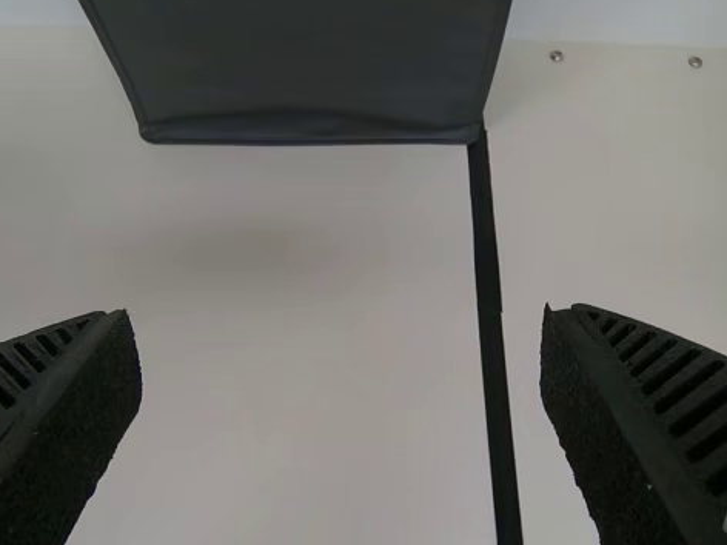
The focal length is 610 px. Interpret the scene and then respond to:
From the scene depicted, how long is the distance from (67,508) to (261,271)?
0.40 m

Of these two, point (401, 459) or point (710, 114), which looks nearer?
point (401, 459)

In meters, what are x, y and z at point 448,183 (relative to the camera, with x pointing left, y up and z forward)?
(-0.074, 0.076, 0.521)

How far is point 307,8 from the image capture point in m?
0.40

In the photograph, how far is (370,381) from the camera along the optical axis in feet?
1.45

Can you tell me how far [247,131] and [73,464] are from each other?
46.1cm

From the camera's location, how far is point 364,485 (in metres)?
0.41

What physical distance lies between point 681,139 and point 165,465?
1.689 ft

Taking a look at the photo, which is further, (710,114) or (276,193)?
(710,114)

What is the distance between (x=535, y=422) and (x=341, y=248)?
7.88 inches

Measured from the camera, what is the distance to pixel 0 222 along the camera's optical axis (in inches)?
19.68

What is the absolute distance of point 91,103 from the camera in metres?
0.56

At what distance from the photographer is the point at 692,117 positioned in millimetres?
558

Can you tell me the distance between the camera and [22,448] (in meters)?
0.08

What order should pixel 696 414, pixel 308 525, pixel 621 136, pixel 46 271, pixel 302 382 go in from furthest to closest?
pixel 621 136 → pixel 46 271 → pixel 302 382 → pixel 308 525 → pixel 696 414

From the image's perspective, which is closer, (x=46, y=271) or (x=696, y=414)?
(x=696, y=414)

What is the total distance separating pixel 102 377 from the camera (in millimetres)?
101

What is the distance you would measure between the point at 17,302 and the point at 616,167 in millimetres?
508

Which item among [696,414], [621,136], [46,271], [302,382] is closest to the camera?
[696,414]

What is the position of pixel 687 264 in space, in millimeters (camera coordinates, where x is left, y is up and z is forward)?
(-268, 7, 489)

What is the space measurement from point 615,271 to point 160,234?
370 millimetres

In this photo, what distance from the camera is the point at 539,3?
562 mm

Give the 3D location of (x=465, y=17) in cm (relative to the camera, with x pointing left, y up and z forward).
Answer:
(-7.1, 17.5, 41.6)
